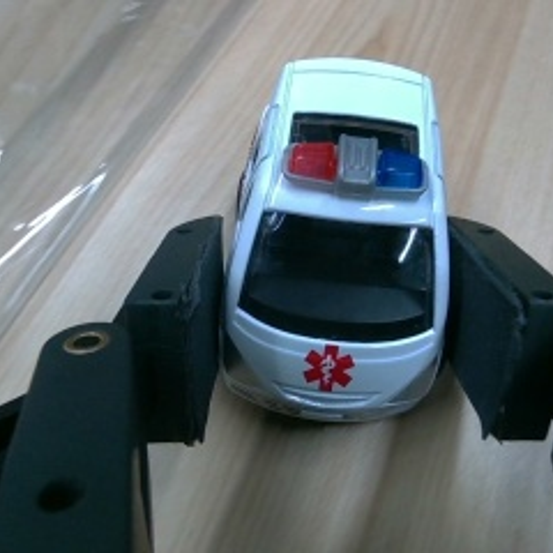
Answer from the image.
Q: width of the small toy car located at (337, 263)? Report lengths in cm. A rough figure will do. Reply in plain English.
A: A gripper closing on the small toy car located at (337, 263) needs an opening of about 4 centimeters.
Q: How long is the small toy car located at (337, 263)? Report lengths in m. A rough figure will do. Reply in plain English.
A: The overall length of the small toy car located at (337, 263) works out to 0.07 meters.
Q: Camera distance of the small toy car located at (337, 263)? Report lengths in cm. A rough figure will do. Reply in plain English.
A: The camera is separated from the small toy car located at (337, 263) by 9 centimeters.
